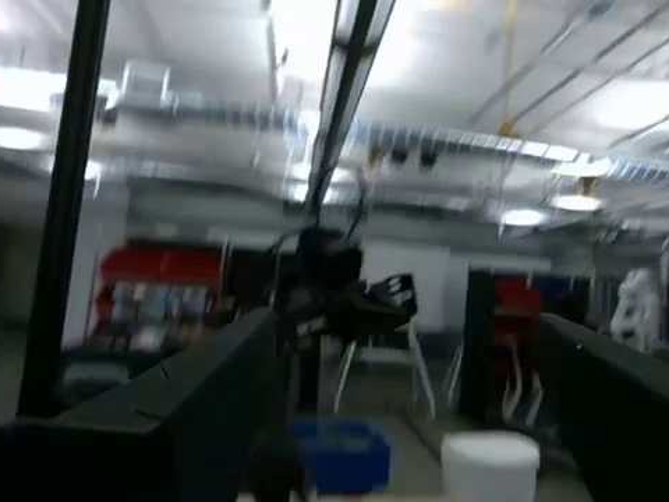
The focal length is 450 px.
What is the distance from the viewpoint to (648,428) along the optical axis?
2.59 inches

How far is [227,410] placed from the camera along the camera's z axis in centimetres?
8.0

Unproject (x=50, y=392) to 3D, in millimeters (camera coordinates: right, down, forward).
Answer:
(-381, 191, 623)

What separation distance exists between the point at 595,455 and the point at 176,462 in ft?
0.237

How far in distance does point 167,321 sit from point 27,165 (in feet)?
3.149

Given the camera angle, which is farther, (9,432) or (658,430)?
(658,430)

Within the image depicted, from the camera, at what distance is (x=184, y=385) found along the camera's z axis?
68 millimetres

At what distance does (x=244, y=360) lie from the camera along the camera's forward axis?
3.39 inches

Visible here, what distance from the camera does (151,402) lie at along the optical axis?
0.207ft

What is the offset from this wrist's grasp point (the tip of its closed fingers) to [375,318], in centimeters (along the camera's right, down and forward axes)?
(3.0, 5.8, 40.1)

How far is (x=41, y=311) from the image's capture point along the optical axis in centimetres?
61.1

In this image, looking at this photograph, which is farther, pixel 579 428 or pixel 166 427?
pixel 579 428

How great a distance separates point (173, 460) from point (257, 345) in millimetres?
32

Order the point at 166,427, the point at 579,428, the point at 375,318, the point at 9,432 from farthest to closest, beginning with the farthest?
the point at 375,318 > the point at 579,428 > the point at 166,427 > the point at 9,432

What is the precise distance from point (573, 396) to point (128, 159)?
1.943 metres

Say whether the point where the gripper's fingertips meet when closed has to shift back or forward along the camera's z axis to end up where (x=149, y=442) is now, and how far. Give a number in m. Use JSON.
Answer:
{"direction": "back", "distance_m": 0.052}

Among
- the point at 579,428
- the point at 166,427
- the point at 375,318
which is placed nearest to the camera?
the point at 166,427

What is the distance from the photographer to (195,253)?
1.646 metres

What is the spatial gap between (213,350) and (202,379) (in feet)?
0.034

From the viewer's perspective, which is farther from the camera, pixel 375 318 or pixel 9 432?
pixel 375 318

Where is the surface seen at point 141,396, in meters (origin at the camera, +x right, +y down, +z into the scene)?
(-0.027, 0.020, 0.064)

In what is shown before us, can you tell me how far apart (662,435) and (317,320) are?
18.02 inches

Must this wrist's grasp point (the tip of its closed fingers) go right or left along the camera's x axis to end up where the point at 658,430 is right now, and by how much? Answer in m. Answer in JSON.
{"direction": "right", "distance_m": 0.031}

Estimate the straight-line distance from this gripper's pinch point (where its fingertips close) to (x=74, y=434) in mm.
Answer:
77

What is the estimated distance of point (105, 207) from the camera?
1767 millimetres

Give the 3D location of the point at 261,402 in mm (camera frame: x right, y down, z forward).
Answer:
(-16, 33, 100)

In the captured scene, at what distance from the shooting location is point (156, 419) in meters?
0.059
